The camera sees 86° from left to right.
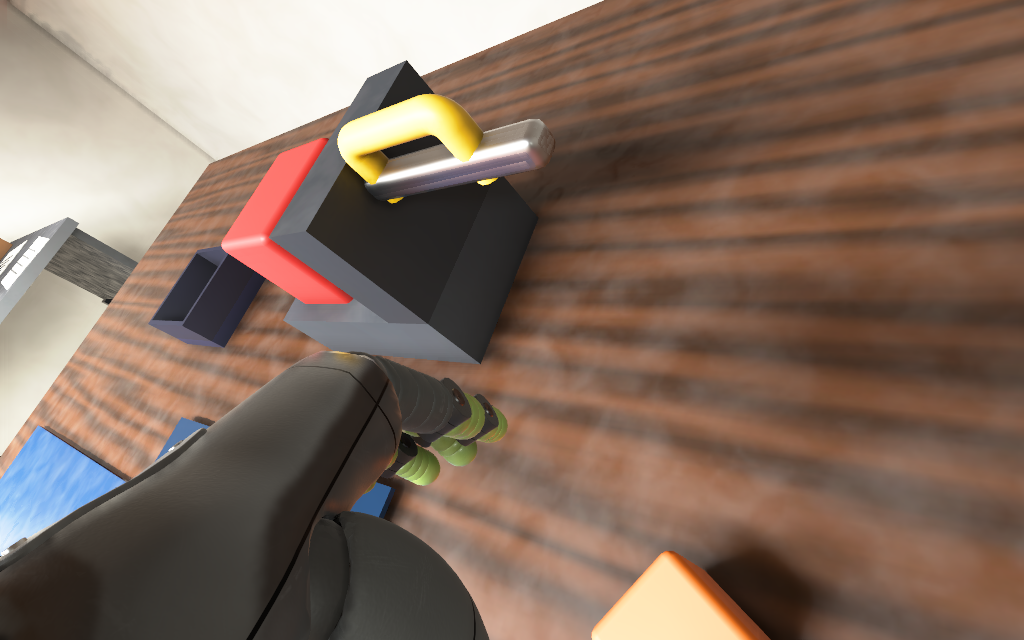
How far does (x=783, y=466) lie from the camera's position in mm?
303

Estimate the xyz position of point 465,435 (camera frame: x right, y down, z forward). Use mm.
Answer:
(-16, 40, 192)

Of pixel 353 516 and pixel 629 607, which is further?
pixel 629 607

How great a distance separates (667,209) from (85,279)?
4.15m

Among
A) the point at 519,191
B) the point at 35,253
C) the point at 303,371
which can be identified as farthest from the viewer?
the point at 35,253

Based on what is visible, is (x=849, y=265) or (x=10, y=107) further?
(x=10, y=107)

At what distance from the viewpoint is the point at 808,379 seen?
0.32m

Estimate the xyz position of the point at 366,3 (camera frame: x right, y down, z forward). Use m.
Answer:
(-0.705, -1.533, 2.679)

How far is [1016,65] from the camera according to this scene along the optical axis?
0.34 m

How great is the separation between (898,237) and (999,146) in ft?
0.25

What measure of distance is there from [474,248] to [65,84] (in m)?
4.92

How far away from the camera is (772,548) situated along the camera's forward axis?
286 millimetres

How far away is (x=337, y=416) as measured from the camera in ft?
0.36

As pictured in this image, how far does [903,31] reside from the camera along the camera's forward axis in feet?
1.34

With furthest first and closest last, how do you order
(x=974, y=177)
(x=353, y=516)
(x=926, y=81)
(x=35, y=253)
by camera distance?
(x=35, y=253) → (x=926, y=81) → (x=974, y=177) → (x=353, y=516)

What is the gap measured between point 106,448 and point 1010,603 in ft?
3.46

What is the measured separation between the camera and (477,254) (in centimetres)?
47.7

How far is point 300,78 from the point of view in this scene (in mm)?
3350

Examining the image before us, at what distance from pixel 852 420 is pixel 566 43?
1.891ft

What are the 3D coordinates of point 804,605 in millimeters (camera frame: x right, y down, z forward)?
(141, 137, 266)

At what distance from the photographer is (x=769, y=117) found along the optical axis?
0.44 m

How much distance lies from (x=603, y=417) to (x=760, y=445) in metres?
0.10
